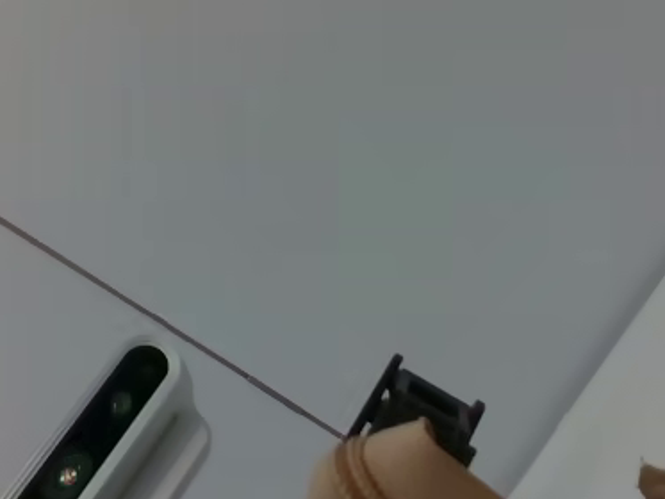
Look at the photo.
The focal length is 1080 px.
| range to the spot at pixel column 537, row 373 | 30.9 inches |
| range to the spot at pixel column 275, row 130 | 28.8 inches |
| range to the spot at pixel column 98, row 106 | 27.8 inches |
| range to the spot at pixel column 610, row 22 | 30.2 inches |
